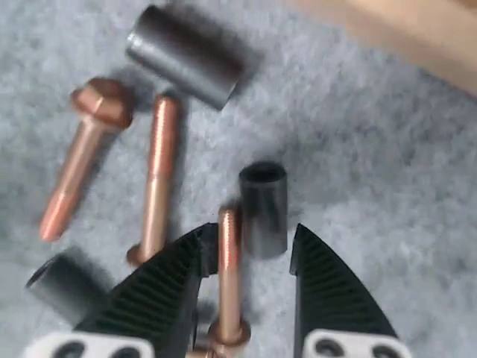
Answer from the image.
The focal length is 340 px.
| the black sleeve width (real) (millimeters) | 17 |
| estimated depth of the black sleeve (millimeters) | 124 |
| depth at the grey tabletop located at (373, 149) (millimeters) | 131 |
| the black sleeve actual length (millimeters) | 38 |
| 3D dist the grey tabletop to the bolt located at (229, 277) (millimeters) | 80 |
